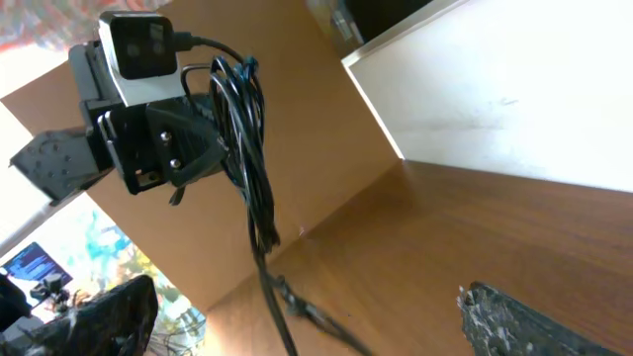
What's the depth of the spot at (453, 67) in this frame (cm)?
63.6 cm.

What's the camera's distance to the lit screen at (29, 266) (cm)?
228.0 cm.

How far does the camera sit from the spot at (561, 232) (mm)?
490 mm.

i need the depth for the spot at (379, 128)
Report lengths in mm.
1086 mm.

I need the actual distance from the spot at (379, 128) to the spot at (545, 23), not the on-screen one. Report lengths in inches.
25.9 in.

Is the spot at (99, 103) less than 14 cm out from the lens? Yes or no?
No.

